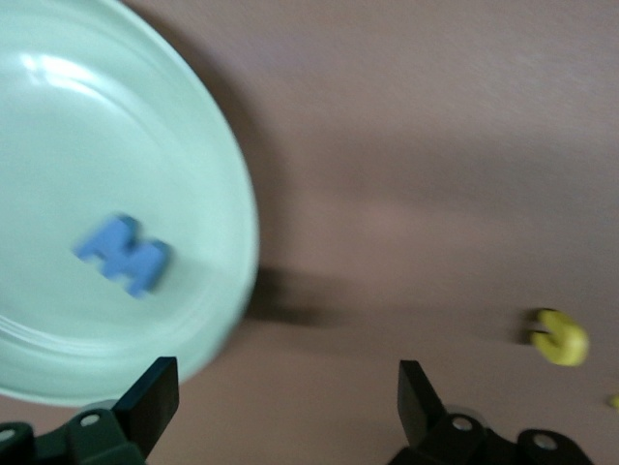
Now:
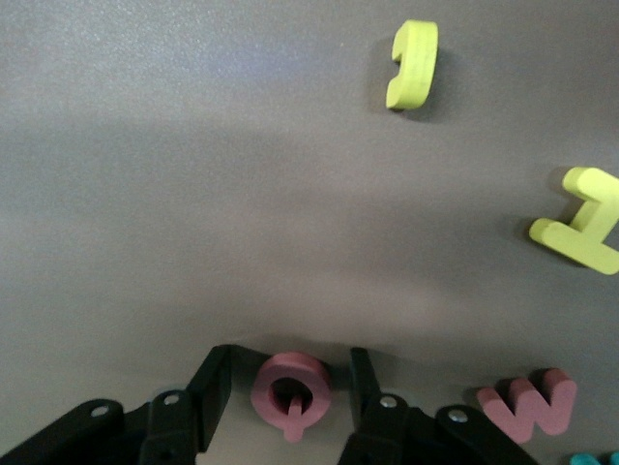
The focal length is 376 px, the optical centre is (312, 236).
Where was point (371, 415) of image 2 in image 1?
on the gripper
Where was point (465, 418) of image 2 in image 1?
on the gripper
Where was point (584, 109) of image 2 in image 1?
out of view
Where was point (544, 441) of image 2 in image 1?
out of view
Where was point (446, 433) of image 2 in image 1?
on the gripper
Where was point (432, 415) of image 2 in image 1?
on the gripper
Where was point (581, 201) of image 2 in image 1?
out of view
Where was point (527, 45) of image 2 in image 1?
out of view
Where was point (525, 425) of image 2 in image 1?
out of view
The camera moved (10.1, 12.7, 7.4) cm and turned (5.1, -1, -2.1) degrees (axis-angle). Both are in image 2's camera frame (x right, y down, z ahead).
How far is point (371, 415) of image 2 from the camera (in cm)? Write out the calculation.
In image 1: it moves with the camera, so can't triangulate
Depth ≈ 10.9 cm
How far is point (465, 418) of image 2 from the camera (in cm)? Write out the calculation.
In image 1: it moves with the camera, so can't triangulate
Depth ≈ 10.4 cm
